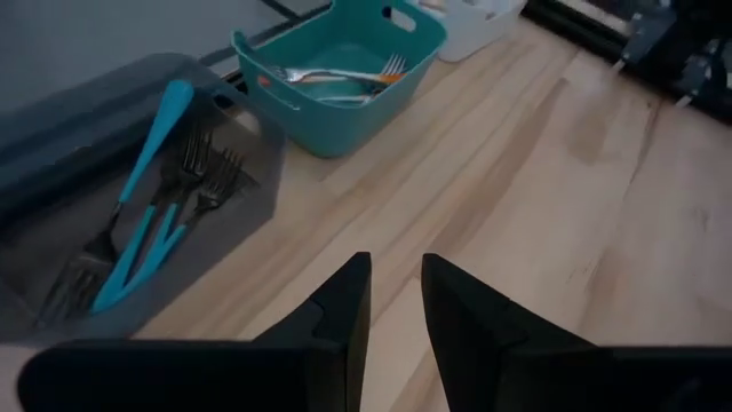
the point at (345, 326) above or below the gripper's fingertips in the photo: below
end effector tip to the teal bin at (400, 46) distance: 388 millimeters
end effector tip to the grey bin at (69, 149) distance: 294 millimeters
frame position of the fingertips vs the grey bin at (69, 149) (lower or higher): lower
